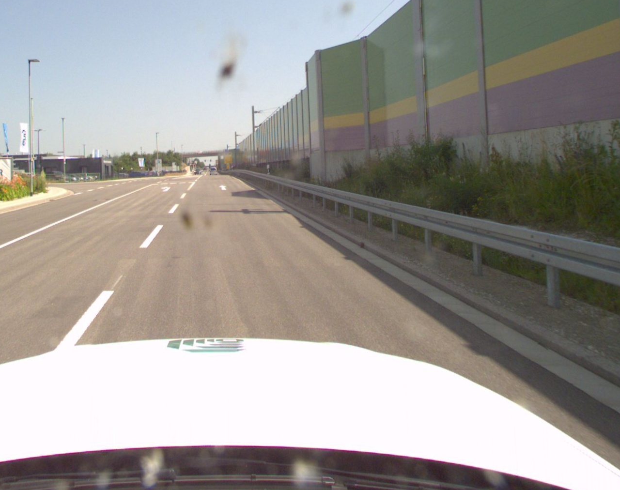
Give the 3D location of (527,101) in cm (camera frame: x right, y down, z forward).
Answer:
(416, -286, 1023)

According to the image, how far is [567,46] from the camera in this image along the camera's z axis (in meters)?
9.02

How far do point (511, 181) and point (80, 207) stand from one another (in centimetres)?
1469

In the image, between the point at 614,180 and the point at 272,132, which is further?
the point at 272,132

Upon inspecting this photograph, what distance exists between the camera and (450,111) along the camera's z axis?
13314 millimetres

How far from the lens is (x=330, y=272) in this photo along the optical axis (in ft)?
22.6

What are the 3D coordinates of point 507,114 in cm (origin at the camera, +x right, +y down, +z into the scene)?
(401, -278, 1087)

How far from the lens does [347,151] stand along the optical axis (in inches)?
815

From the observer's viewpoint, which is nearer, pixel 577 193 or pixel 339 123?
pixel 577 193

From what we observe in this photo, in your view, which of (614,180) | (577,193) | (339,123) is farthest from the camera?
(339,123)

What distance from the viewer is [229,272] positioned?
21.8 ft

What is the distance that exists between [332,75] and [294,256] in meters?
14.5

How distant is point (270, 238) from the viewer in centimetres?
987

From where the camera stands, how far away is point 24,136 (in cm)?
5130

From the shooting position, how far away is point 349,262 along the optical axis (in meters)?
7.76

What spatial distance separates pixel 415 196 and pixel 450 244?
8.26ft

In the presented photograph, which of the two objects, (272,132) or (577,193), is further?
(272,132)

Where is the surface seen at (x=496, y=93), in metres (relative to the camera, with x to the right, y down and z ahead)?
(3.92, -3.32, 11.08)

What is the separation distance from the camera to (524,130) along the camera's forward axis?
10312 mm

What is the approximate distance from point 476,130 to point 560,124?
2.85 metres

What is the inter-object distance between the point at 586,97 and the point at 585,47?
32.0 inches

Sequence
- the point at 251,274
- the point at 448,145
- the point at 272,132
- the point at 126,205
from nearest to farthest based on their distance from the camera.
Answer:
the point at 251,274, the point at 448,145, the point at 126,205, the point at 272,132

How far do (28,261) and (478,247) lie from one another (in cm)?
682
